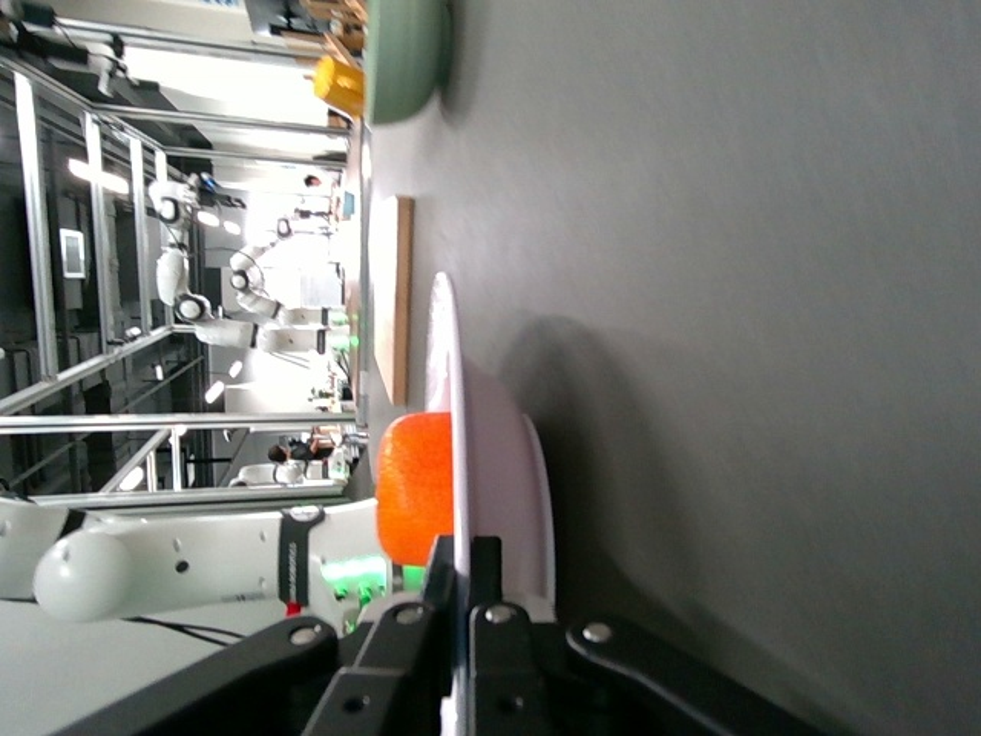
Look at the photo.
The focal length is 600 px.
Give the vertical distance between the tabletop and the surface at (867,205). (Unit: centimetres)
0.0
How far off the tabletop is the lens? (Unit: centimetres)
8.3
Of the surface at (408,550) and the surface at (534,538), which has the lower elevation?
surface at (534,538)
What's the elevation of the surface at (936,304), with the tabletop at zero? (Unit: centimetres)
0.0
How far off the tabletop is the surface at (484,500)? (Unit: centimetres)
4.0
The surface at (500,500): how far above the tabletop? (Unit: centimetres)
3.5
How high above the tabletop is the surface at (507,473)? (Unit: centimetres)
3.1
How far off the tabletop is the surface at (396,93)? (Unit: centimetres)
3.7
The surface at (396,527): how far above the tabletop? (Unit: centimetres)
5.9
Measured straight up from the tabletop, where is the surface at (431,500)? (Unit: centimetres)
4.9
